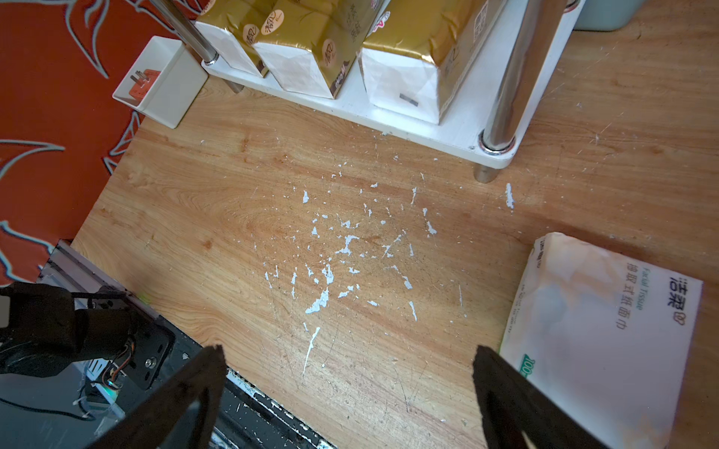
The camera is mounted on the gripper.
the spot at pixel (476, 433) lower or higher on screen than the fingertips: lower
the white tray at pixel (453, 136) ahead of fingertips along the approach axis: 20 cm
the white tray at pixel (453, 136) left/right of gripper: right
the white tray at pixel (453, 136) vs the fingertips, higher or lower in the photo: higher
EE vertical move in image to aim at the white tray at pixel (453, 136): up
